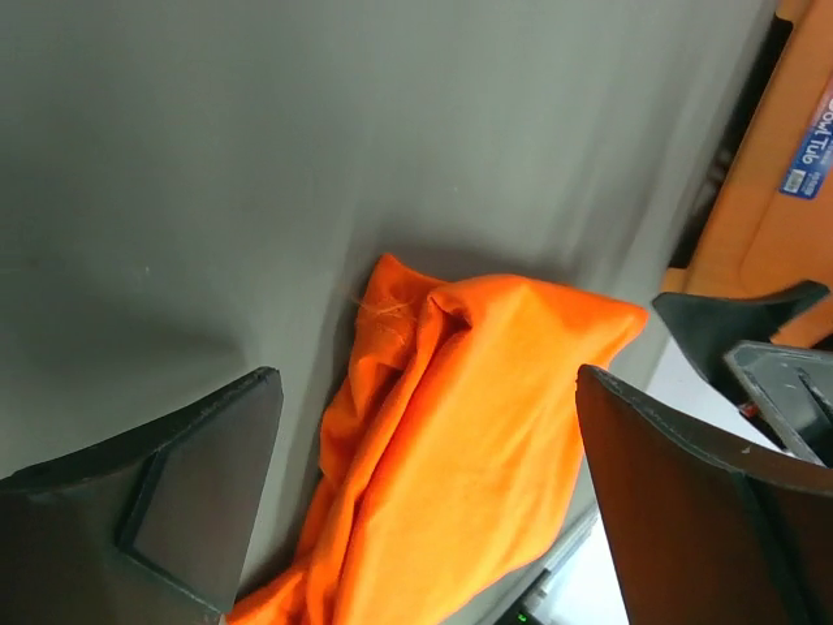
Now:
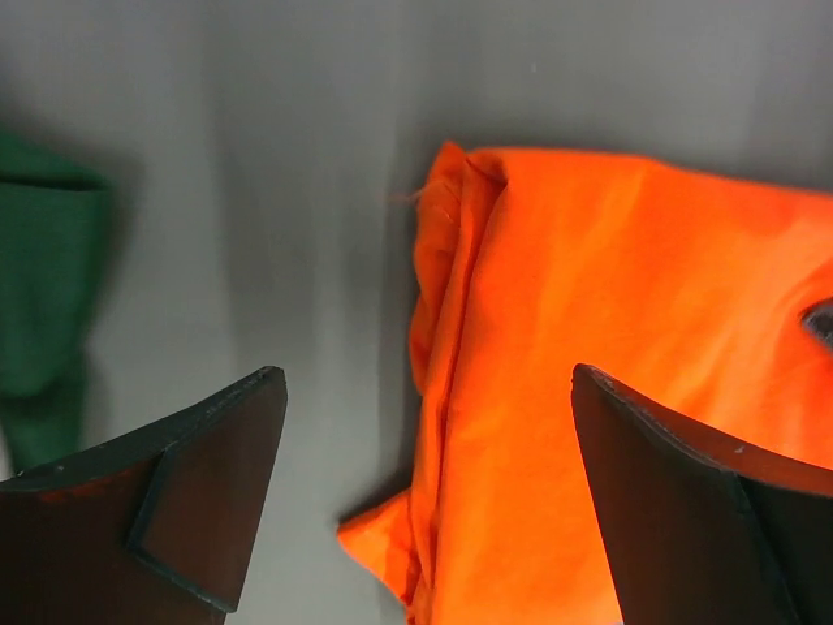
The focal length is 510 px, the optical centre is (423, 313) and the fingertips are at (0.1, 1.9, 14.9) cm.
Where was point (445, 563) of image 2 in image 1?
out of view
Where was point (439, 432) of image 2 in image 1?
[352, 516]
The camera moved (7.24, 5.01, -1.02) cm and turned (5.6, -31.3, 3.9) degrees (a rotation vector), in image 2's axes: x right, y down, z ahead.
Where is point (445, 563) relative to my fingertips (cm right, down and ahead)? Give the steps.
Match in image 1: out of view, so can't triangulate
Depth ≈ 18.1 cm
Right of the camera = (x - centre x) × depth / focal length = (445 - 423) × 18.1 / 510 = 0.8 cm
Down from the camera = (y - centre y) × depth / focal length = (563 - 313) × 18.1 / 510 = 8.9 cm
From the fingertips = (right, down, depth) - fingertips = (0.8, 8.9, 18.1) - (0.1, 1.9, 14.9) = (0.7, 7.0, 3.2) cm
Between the fingers? no
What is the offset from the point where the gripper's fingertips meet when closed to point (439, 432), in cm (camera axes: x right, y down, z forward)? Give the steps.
Match in image 1: (352, 516)
Lens distortion: small
Without the rotation = (352, 516) rotated by (-5.6, 31.3, -3.9) degrees = (666, 593)
Parallax in x = 666 - 439 = 227 px
Pixels from centre = 666 - 423 = 243 px
Depth = (focal length × move right - pixels from centre × move ahead) / parallax = (510 × 7.24 - 243 × (-1.02)) / 227 = (3692.4 - (-247.86)) / 227 = 3940.26 / 227 = 17.4 cm
Right of the camera = (x - centre x) × depth / focal length = (439 - 423) × 17.4 / 510 = 0.5 cm
Down from the camera = (y - centre y) × depth / focal length = (432 - 313) × 17.4 / 510 = 4.1 cm
From the fingertips = (right, down, depth) - fingertips = (0.5, 4.1, 17.4) - (0.1, 1.9, 14.9) = (0.4, 2.2, 2.5) cm
Between the fingers? no
